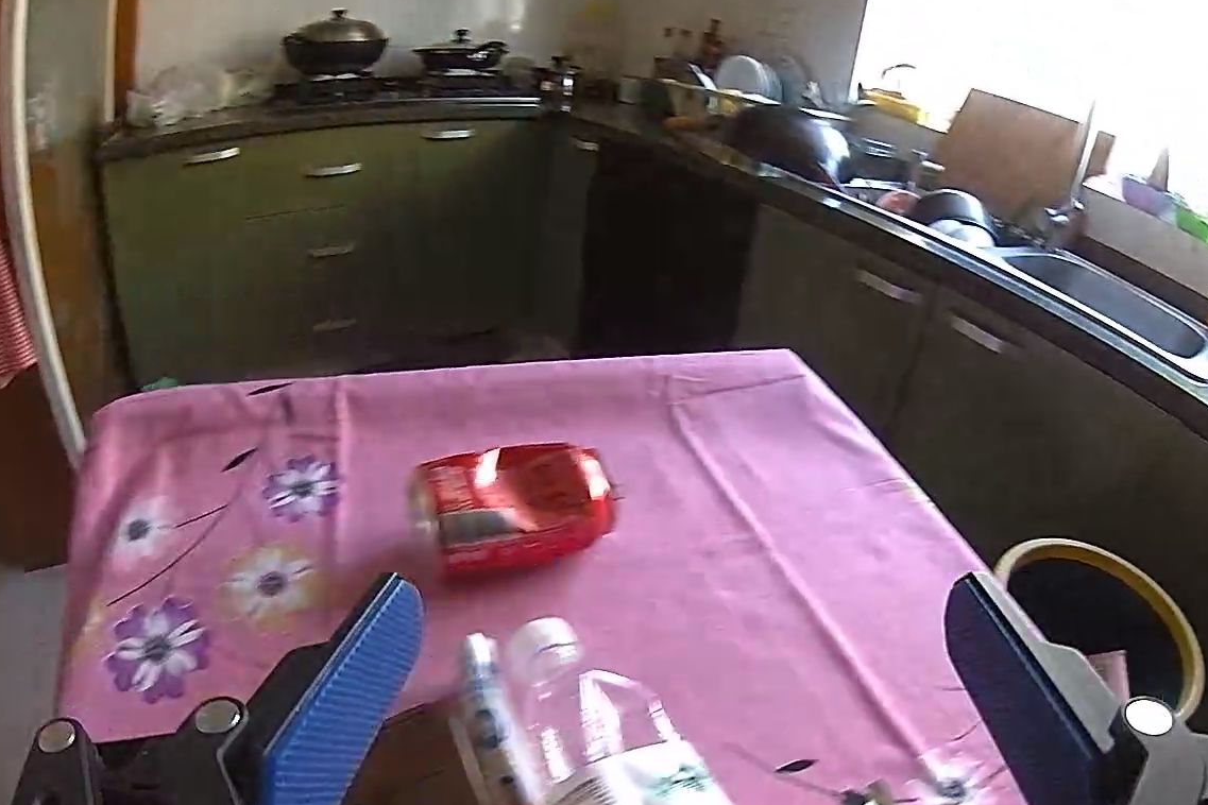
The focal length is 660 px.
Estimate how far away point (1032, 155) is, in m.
1.143
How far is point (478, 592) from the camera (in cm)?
34.5
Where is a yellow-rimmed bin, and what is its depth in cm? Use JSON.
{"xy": [1113, 610], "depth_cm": 51.3}
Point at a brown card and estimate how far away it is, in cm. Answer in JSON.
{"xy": [418, 801], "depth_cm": 21.2}
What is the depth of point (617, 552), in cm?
39.1
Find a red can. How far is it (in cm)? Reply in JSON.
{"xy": [519, 509], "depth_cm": 34.2}
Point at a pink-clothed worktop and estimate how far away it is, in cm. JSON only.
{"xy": [742, 472], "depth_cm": 48.2}
